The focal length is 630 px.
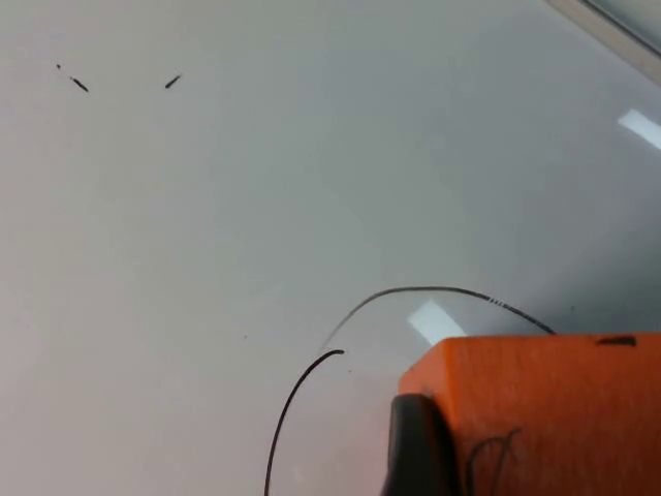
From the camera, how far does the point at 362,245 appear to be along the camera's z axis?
0.234 m

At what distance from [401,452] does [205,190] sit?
0.560 feet

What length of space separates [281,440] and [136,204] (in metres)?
0.103

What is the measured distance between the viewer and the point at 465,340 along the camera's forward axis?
0.356 feet

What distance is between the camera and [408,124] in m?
0.251

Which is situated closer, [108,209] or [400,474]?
[400,474]

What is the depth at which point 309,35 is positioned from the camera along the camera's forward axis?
26.5 centimetres

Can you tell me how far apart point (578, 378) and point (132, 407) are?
15.9cm

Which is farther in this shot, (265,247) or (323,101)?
(323,101)

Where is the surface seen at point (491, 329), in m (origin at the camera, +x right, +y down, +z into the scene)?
(0.056, 0.025, 0.224)

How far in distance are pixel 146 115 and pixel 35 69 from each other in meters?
0.051

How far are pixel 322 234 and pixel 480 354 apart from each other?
0.441 ft

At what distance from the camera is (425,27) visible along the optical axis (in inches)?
10.49

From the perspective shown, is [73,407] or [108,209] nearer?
[73,407]

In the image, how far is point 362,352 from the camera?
22.2 centimetres

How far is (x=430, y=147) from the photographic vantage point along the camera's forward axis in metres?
0.248

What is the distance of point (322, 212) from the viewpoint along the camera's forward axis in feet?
0.783

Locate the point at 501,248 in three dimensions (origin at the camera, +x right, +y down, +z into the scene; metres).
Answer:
(0.062, -0.004, 0.234)

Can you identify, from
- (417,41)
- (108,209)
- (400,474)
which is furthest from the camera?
(417,41)

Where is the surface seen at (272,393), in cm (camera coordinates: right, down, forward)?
(-2.1, 4.6, 21.8)

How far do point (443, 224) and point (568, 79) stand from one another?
83 mm

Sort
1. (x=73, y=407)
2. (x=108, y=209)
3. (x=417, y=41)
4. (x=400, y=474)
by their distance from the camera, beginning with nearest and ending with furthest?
1. (x=400, y=474)
2. (x=73, y=407)
3. (x=108, y=209)
4. (x=417, y=41)

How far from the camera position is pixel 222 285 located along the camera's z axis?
0.753 ft
